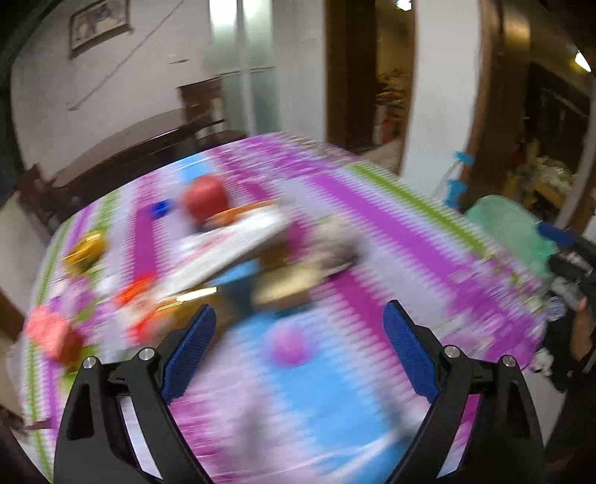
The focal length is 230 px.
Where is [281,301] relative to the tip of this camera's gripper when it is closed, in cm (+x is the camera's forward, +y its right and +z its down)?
(5.0, -1.4, 0.8)

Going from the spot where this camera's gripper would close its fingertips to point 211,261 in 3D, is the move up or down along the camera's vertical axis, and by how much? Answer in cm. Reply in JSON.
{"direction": "up", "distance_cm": 2.5}

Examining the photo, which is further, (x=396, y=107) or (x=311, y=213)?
(x=396, y=107)

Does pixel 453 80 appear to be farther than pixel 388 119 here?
No

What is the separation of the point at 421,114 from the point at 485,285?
1384 millimetres

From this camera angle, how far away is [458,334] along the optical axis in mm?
161

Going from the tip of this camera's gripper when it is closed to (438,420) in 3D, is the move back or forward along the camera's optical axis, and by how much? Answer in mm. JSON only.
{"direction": "back", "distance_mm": 91}

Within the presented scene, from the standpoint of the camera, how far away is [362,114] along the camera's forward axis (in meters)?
2.08

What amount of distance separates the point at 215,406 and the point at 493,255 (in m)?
0.35

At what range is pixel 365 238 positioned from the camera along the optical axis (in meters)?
0.26

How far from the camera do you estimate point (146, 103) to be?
1.28 metres

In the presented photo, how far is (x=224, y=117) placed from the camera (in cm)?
174.5

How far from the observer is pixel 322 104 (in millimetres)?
1776

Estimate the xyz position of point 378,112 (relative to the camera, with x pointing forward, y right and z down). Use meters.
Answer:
(2.245, 0.924, -1.591)

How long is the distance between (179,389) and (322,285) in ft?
0.54

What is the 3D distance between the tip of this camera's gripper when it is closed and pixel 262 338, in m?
0.07

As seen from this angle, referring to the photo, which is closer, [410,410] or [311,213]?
[410,410]

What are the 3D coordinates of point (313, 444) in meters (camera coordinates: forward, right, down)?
(0.113, 0.009, 0.133)

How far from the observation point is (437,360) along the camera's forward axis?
0.205 ft

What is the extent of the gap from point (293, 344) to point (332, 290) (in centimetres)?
6.4

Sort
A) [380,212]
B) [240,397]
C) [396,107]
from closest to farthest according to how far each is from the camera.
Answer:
[240,397] → [380,212] → [396,107]

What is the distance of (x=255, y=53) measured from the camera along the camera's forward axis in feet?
5.21

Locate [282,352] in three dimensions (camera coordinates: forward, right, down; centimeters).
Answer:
(16.7, -1.4, 8.2)

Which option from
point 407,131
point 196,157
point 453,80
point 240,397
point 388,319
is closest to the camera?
point 388,319

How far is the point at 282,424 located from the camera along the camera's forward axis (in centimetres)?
12.4

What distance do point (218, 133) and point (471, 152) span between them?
197.2cm

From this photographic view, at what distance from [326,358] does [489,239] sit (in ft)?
0.93
